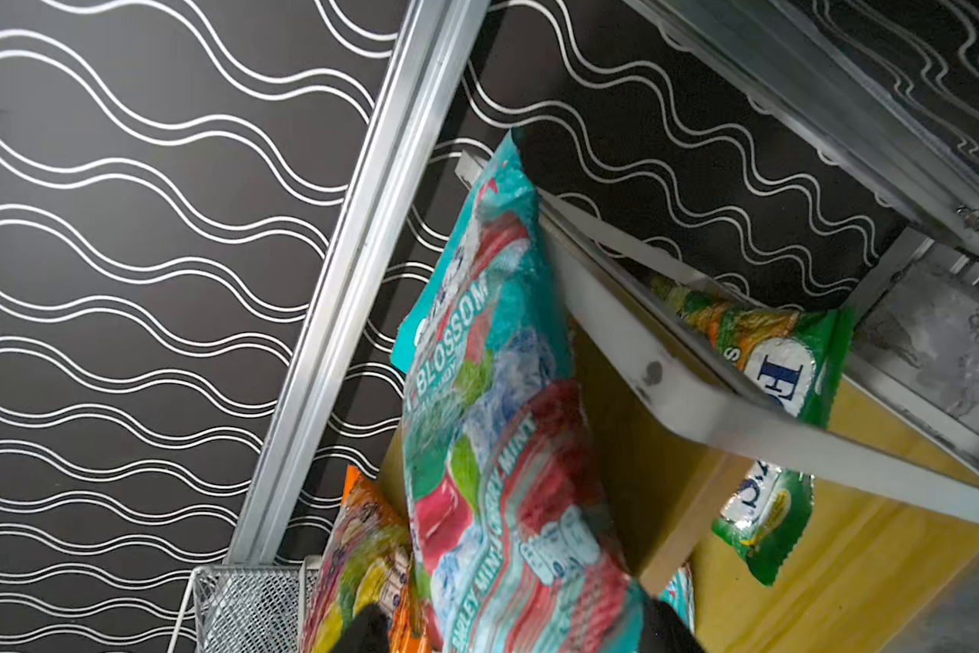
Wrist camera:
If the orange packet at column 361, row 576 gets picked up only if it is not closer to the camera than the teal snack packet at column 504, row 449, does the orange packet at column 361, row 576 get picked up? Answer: Yes.
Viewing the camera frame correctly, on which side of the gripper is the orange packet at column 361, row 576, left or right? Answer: Left.
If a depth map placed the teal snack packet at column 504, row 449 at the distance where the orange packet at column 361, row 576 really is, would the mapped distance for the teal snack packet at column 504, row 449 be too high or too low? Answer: Too high.
